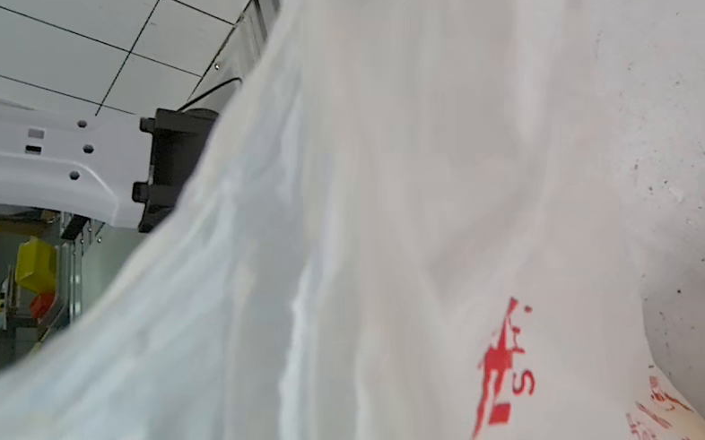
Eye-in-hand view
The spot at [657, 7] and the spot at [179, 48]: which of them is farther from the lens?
The spot at [179, 48] is farther.
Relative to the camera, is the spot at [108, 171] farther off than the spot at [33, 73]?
No.
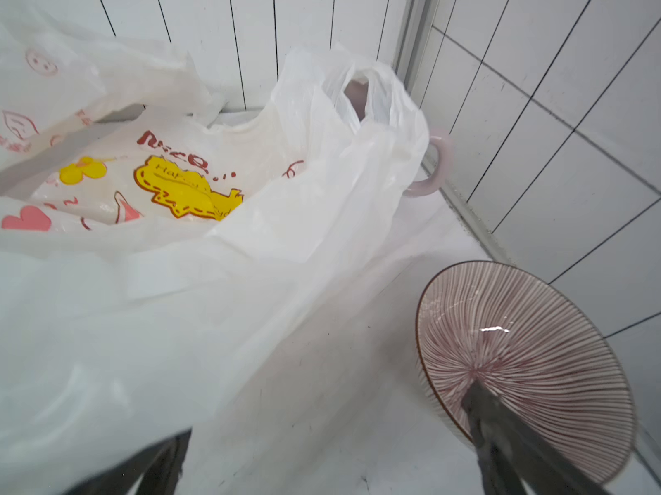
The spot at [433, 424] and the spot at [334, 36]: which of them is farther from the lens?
The spot at [334, 36] is farther.
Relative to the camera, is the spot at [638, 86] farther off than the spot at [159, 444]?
Yes.
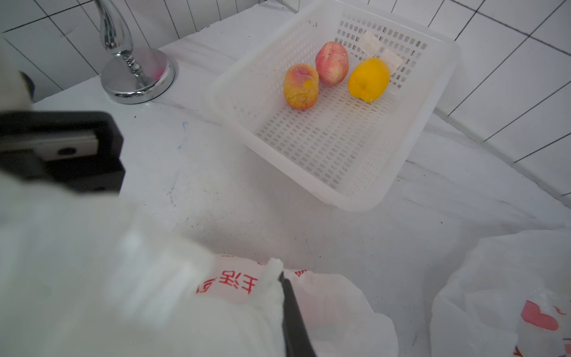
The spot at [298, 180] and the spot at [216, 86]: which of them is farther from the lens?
The spot at [216, 86] is farther.
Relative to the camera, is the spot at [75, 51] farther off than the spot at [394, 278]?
Yes.
